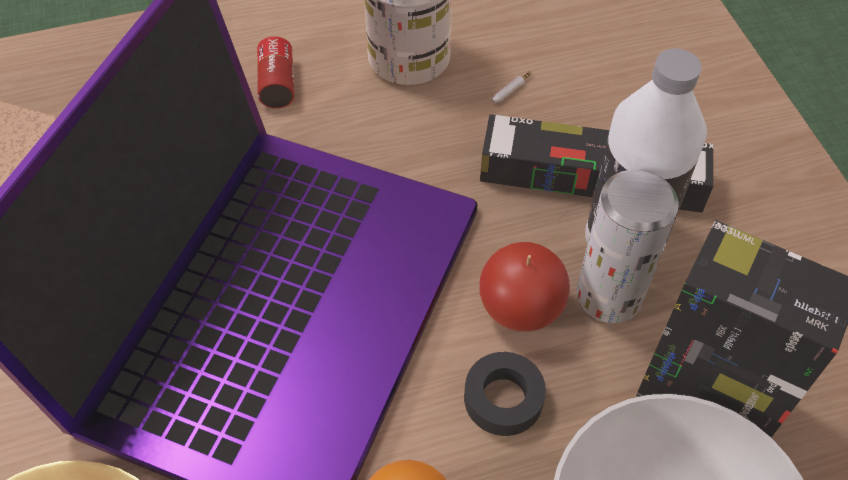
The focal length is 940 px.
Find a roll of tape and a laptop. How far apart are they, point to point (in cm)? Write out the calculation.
Roll of tape: at (514, 373), depth ~ 70.1 cm
Laptop: at (212, 270), depth ~ 75.3 cm
Gap across the image ~ 24.8 cm
Depth gap = 75.3 - 70.1 = 5.2 cm
Straight-line distance = sqrt(gap across the image**2 + depth gap**2) = sqrt(24.8**2 + 5.2**2) = 25.3 cm
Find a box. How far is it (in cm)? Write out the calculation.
Location: (750, 328)
Edges: (674, 307), (823, 370)
Span in pixels = sqrt((823 - 674)**2 + (370 - 307)**2) = 162 px
Real span ~ 9.4 cm
Distance = focal length * real span / span in pixels = 940 * 9.4 / 162 = 54.5 cm
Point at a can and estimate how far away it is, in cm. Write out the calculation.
Location: (625, 244)
Edges: (590, 233), (659, 259)
Span in pixels = sqrt((659 - 590)**2 + (259 - 233)**2) = 74 px
Real span ~ 5.1 cm
Distance = focal length * real span / span in pixels = 940 * 5.1 / 74 = 64.8 cm
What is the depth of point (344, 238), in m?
0.77
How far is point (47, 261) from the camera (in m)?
0.61
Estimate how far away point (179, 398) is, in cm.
69.1
